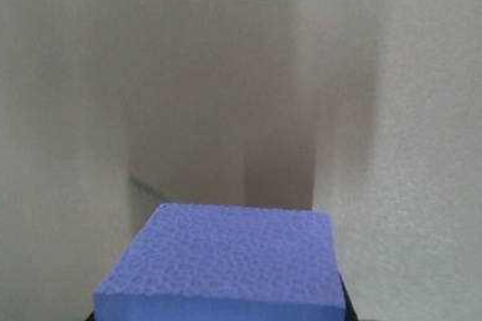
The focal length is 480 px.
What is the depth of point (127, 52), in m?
0.183
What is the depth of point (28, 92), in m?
0.190
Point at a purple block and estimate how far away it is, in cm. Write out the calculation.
Location: (221, 306)
Edge pixels: (95, 312), (343, 312)
Apparent size = 343 − 95 = 248 px
Physical size ≈ 5.9 cm
Depth = focal length × physical size / apparent size = 480 × 5.9 / 248 = 11.4 cm
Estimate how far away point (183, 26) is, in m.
0.180
